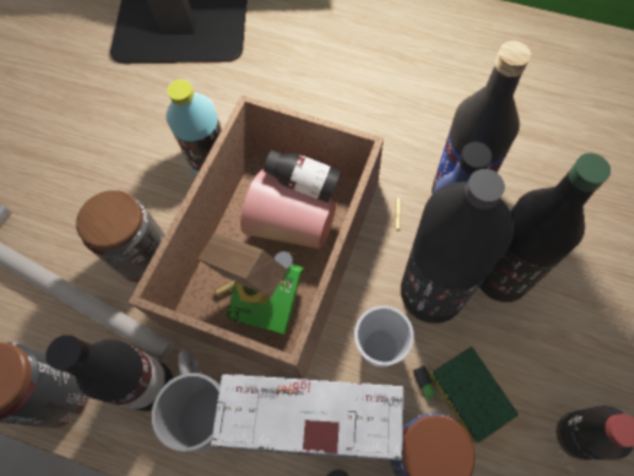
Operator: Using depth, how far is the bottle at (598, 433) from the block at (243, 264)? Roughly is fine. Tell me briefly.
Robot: That's roughly 41cm.
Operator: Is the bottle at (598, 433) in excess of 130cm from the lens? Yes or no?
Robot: no
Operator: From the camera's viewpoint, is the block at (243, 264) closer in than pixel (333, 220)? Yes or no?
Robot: yes
